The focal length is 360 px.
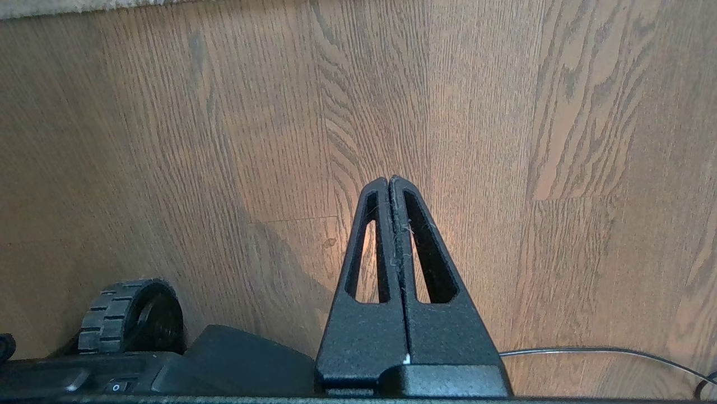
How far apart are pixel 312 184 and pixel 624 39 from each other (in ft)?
1.306

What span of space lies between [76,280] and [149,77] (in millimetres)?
340

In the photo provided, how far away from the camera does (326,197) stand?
0.478 metres

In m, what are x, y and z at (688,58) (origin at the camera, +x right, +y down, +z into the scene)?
(0.374, -0.164, 0.406)

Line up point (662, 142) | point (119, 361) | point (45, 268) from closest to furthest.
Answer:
point (119, 361) < point (662, 142) < point (45, 268)

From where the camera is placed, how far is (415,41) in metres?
0.401

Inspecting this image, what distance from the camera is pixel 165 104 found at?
1.425ft

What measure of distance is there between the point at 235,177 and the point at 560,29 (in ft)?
1.385

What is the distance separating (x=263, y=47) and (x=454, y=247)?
0.352m

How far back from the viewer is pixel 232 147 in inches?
17.92

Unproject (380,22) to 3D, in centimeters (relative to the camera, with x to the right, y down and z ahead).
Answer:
(2.3, -19.9, 39.4)

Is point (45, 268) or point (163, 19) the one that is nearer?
point (163, 19)

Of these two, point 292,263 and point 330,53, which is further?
point 292,263

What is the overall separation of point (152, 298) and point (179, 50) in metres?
0.317

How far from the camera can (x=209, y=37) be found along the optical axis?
0.404 m

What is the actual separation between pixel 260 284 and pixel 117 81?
318mm

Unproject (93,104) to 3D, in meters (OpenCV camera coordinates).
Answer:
(-0.323, -0.121, 0.435)

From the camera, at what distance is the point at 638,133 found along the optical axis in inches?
17.27

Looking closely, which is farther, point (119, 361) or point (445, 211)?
point (445, 211)

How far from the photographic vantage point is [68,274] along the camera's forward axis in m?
0.536

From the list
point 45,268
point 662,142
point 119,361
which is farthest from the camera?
point 45,268

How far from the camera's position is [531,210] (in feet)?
1.562

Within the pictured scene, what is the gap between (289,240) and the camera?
505mm
